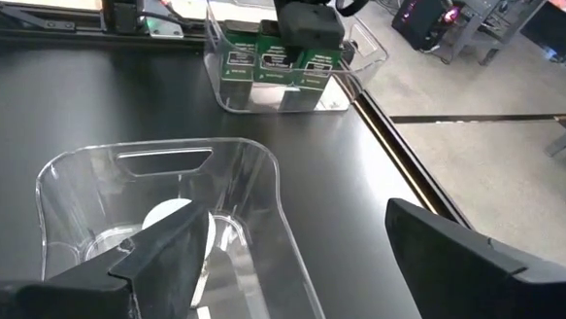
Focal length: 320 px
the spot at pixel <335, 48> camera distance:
13.3 in
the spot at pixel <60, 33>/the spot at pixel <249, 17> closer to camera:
The spot at pixel <60, 33>
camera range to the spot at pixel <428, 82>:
105.3 in
